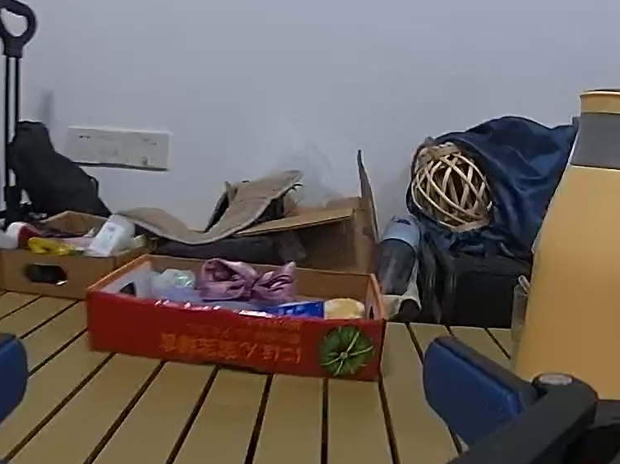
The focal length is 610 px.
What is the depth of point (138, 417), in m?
0.511
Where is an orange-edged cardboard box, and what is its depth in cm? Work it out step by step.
Position in the image: (136, 323)
Opposite edges: (86, 304), (383, 328)
Size in the image = sqrt((383 - 86)**2 + (328 - 304)**2) = 298 px
Actual size ~ 32.5 cm
Distance = focal length * actual size / size in the image = 610 * 32.5 / 298 = 66.5 cm
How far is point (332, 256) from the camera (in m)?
1.030
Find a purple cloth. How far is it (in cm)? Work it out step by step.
Position in the image: (224, 279)
Opposite edges: (197, 279), (294, 283)
Size in the image = sqrt((294 - 197)**2 + (283 - 279)**2) = 97 px
Actual size ~ 12.2 cm
Distance = focal length * actual size / size in the image = 610 * 12.2 / 97 = 76.7 cm
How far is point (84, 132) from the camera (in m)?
1.486
